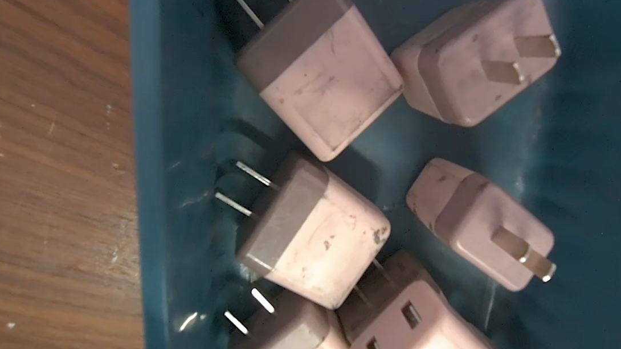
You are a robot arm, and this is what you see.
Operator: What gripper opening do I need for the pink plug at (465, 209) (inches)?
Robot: Best guess: 1.0 inches.
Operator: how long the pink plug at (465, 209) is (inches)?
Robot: close to 2.3 inches
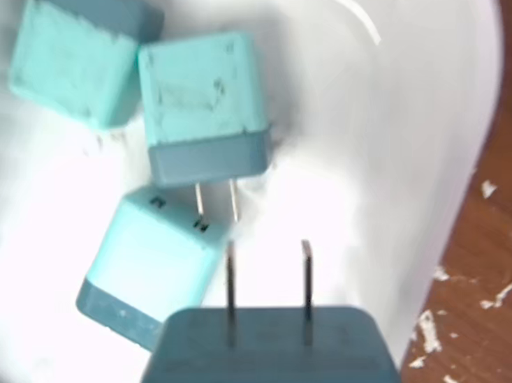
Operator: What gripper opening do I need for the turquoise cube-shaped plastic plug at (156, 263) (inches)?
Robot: Best guess: 1.6 inches.
